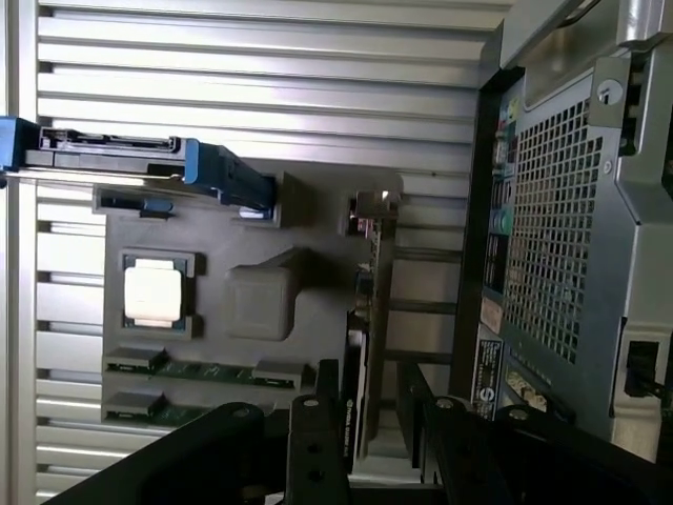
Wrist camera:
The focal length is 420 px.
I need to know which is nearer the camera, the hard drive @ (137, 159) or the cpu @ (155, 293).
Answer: hard drive
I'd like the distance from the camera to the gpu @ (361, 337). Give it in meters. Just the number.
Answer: 0.236
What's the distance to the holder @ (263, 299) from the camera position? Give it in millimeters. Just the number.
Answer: 168
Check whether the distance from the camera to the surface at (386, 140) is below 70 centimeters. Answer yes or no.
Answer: yes
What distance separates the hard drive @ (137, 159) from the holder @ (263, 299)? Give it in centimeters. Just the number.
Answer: 7.1
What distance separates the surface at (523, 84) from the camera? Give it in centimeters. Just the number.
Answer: 24.3
